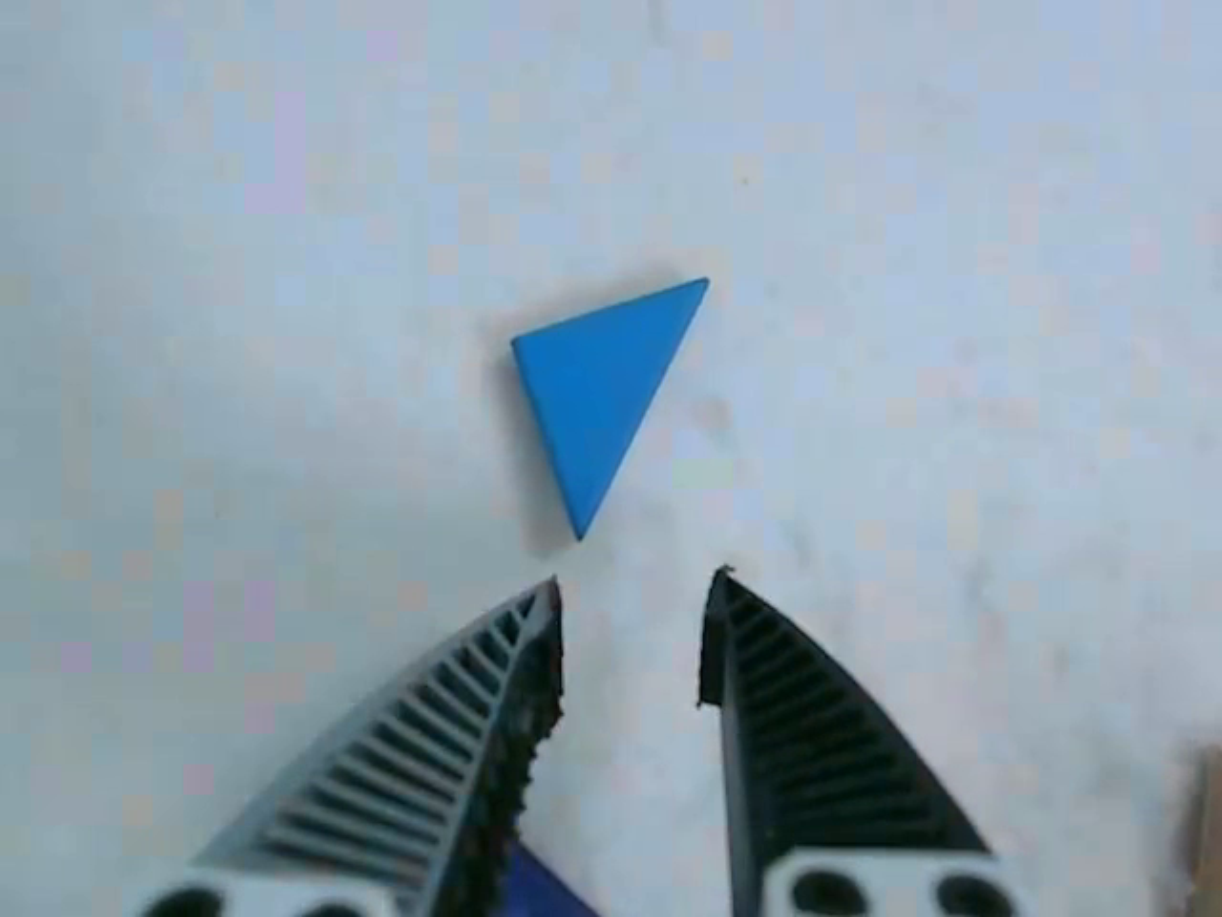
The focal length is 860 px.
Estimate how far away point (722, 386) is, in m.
0.14
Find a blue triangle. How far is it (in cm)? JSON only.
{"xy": [602, 390], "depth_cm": 13.3}
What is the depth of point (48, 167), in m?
0.13
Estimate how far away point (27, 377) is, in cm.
13.3
